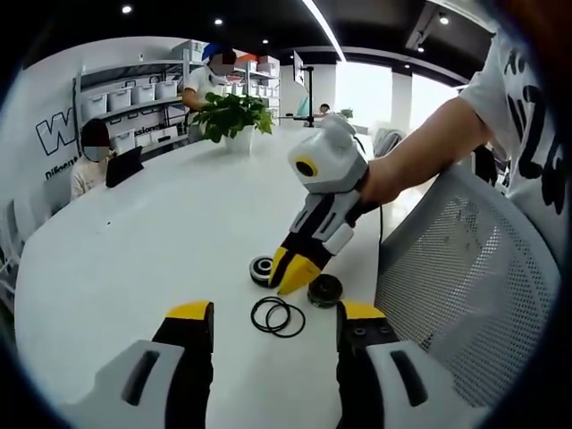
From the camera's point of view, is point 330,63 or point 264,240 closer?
point 264,240

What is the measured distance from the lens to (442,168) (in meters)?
0.204

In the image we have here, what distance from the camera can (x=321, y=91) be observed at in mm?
4230

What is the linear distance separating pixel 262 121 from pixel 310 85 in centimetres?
147.1

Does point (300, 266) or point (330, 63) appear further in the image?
point (330, 63)

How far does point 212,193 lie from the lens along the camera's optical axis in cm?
46.7

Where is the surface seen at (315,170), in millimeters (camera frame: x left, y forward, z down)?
(-34, 193, -50)

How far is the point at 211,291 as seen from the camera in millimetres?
223

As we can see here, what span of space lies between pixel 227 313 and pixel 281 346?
0.249ft

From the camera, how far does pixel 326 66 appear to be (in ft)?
12.799

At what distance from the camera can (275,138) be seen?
1156 mm

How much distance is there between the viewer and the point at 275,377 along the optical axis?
0.136 metres

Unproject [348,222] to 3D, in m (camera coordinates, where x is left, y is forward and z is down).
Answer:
(-0.066, 0.186, 0.005)

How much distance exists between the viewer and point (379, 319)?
8.1cm

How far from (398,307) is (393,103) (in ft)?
17.315

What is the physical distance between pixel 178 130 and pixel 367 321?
307.7 cm

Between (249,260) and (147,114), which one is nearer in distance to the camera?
(249,260)
